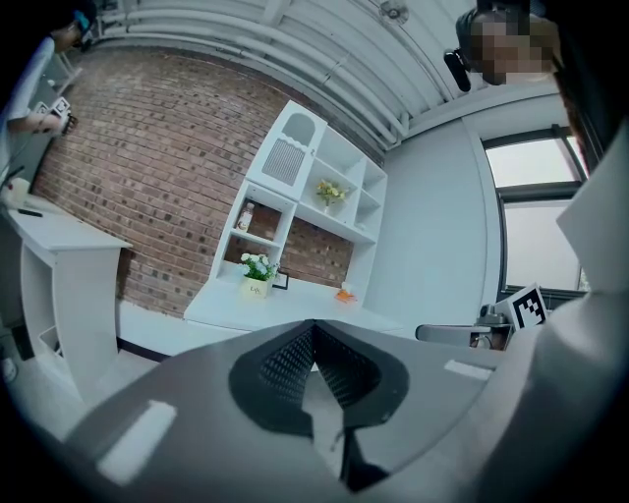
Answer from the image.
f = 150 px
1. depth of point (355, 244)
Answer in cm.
132.1
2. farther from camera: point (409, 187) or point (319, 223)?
point (409, 187)
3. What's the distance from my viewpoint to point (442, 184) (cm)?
100.4
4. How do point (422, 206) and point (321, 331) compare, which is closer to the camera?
point (321, 331)
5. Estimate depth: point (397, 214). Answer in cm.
131.4
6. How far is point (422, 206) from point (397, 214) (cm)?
24.5
